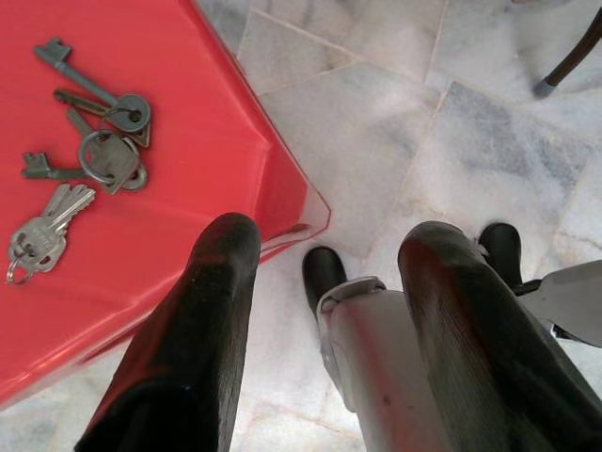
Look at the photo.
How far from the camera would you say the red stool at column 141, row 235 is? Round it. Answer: 8 inches
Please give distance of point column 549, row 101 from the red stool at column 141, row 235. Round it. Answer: 27 inches
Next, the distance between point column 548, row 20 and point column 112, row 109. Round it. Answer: 29 inches
